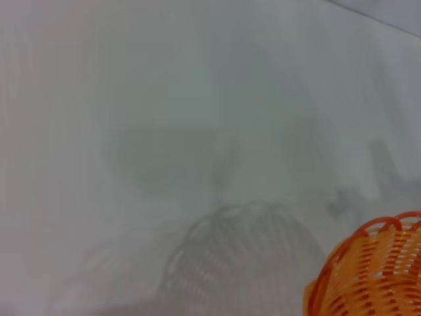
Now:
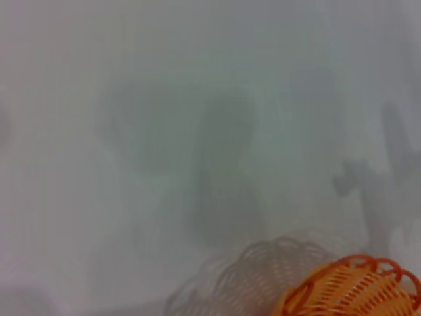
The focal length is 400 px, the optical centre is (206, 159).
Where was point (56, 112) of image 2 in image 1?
[78, 190]
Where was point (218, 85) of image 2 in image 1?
[208, 149]
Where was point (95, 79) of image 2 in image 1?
[107, 159]
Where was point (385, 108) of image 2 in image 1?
[361, 148]
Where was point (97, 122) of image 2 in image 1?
[110, 194]
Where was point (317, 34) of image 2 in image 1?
[293, 91]
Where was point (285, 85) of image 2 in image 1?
[267, 141]
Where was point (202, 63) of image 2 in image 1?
[194, 132]
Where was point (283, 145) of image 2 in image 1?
[268, 193]
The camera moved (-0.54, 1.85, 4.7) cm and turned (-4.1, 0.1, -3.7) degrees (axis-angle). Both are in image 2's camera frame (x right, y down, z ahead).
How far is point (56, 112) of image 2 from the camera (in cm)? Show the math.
Match in image 1: (78, 190)
Lens distortion: small
Without the rotation = (78, 190) rotated by (4.1, -0.1, 3.7) degrees = (77, 153)
Disparity in y = 153 - 112 = 41 px
Pixels from centre = 153 - 159 = -6 px
Depth = (focal length * move down - pixels from centre * move ahead) / disparity = (400 * 1.85 - (-6) * 4.7) / 41 = (740 - (-28.2)) / 41 = 768.2 / 41 = 18.7 cm
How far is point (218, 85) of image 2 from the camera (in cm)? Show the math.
Match in image 1: (208, 149)
Lens distortion: small
Without the rotation = (208, 149) rotated by (4.1, -0.1, 3.7) degrees = (209, 120)
Disparity in y = 120 - 85 = 35 px
Pixels from centre = 120 - 159 = -39 px
Depth = (focal length * move down - pixels from centre * move ahead) / disparity = (400 * 1.85 - (-39) * 4.7) / 35 = (740 - (-183.3)) / 35 = 923.3 / 35 = 26.4 cm
